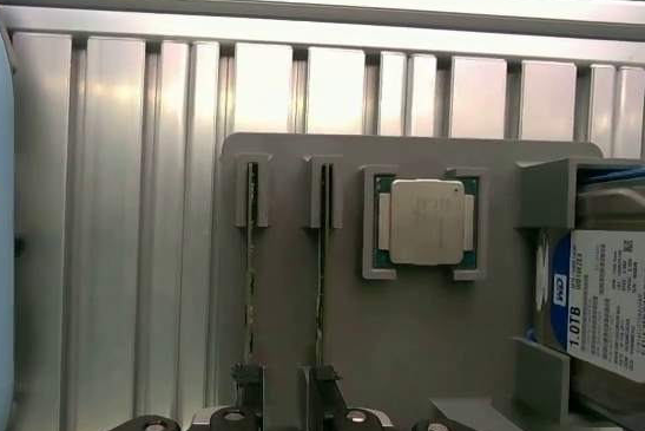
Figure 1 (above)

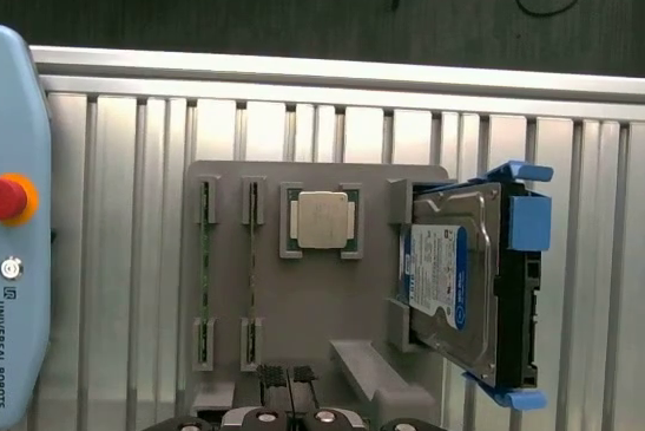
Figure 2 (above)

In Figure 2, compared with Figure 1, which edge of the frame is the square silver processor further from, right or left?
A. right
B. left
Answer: A
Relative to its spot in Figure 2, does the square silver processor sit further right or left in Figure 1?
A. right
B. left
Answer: A
